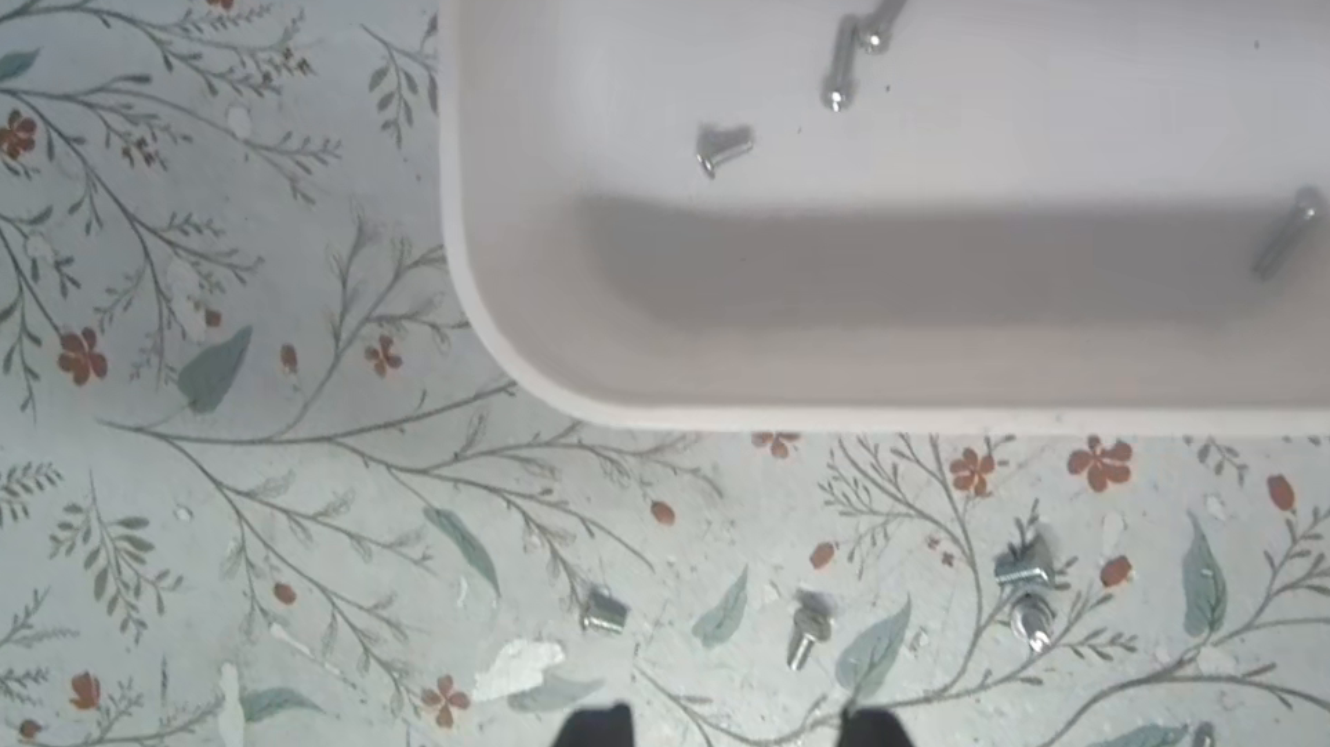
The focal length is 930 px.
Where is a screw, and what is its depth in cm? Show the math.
Position in the image: (1307, 211)
Opposite edges: (1253, 271), (1319, 193)
Size in pixels = √((1319 − 1253)² + (271 − 193)²) = 102 px
Actual size ≈ 2.7 cm
Depth = focal length × actual size / size in pixels = 930 × 2.7 / 102 = 24.6 cm
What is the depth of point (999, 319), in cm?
27.3
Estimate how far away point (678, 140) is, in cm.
28.8
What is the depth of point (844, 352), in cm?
27.9
